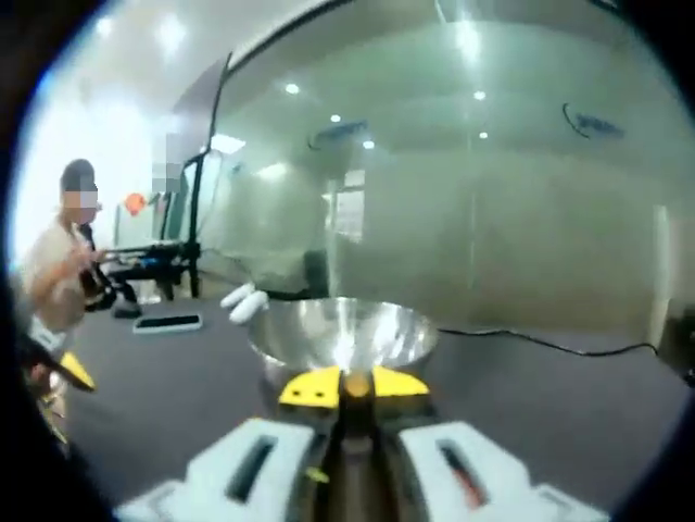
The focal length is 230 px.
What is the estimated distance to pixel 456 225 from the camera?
523mm

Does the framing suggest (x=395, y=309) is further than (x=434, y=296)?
No

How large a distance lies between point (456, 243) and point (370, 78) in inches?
24.08

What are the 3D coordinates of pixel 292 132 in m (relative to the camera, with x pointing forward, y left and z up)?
(0.784, 0.254, 0.525)

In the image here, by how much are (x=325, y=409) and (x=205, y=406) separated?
21.8 centimetres

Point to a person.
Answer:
(60,272)

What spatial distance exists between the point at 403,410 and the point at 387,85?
80.1 cm

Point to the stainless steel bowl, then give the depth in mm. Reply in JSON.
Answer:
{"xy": [343, 335], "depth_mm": 298}

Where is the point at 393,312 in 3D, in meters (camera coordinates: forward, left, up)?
(0.303, -0.051, -0.067)

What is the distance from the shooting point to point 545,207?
388 millimetres

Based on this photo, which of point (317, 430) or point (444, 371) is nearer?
point (317, 430)

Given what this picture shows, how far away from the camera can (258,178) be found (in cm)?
91.1

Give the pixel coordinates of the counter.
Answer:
(543, 404)

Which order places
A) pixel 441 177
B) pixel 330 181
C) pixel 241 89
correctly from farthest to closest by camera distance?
pixel 241 89, pixel 330 181, pixel 441 177

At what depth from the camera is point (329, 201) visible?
0.720 meters

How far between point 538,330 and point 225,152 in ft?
5.220

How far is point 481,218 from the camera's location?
1.594ft

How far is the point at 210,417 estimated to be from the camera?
16.1 cm

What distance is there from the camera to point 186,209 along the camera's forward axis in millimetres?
728

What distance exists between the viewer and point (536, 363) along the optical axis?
0.258 m
